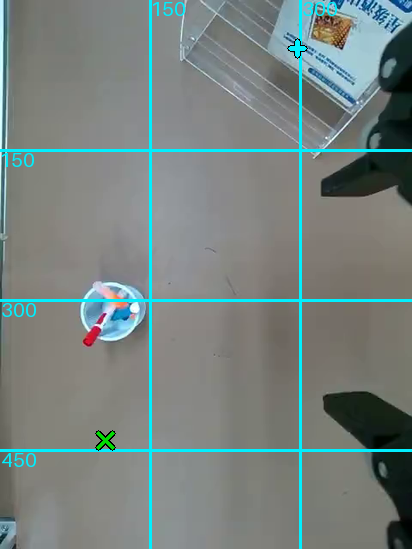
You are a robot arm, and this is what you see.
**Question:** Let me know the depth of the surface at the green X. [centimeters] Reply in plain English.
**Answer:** The photo places the surface at the green X at a depth of 60.5 centimetres.

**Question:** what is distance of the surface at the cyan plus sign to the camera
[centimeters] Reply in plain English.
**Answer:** The camera depth at the surface at the cyan plus sign is 50.8 centimetres.

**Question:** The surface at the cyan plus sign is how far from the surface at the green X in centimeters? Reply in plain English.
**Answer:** A straight line from the surface at the green X to the surface at the cyan plus sign would be 73.8 centimetres long.

